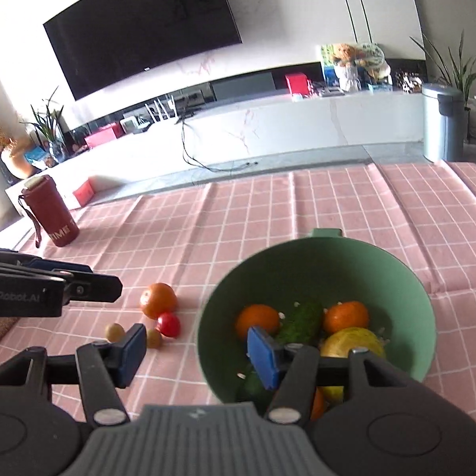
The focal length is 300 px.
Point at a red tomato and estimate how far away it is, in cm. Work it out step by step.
Position in the image: (168, 323)
Edges: (157, 322), (180, 327)
Span in pixels = √((180 − 157)² + (327 − 322)²) = 24 px
Real span ≈ 2.8 cm
Distance from the camera = focal length × real span / span in pixels = 300 × 2.8 / 24 = 35.0 cm
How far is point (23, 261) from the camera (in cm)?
19.6
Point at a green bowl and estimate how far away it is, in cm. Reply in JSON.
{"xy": [327, 267], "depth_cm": 28.3}
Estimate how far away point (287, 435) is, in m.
0.049
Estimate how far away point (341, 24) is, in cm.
117.6
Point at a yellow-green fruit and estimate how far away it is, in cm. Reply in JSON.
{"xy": [340, 343], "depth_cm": 20.6}
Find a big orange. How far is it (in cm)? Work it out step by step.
Position in the image: (263, 316)
Edges: (235, 324), (278, 317)
Span in pixels = √((278 − 235)² + (324 − 317)²) = 44 px
Real span ≈ 4.1 cm
Distance from the camera = focal length × real span / span in pixels = 300 × 4.1 / 44 = 28.0 cm
